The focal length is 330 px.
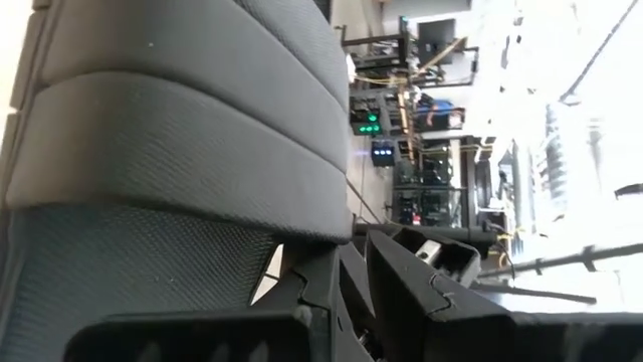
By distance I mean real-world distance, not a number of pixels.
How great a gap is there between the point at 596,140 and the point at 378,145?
10.529 feet

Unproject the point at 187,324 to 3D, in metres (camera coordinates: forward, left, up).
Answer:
(0.035, 0.015, -0.015)

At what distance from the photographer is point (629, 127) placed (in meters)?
3.065

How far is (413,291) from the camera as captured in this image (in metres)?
0.066

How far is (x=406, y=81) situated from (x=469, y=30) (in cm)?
126.5

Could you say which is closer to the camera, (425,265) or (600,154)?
(425,265)

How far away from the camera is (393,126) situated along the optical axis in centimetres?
534.1

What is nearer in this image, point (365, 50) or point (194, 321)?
point (194, 321)

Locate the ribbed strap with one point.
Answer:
(182, 151)

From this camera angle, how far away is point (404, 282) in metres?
0.069

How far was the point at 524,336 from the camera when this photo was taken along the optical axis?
0.116 feet

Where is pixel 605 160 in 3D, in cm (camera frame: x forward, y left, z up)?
(330.3, -289.2, 24.4)

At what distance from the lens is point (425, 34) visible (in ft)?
12.975

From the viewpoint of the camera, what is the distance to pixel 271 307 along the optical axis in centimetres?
5.9

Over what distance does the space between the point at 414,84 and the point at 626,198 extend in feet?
8.511

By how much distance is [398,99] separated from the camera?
4745 mm

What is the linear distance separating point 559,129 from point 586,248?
213.5 centimetres

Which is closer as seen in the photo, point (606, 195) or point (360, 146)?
point (606, 195)
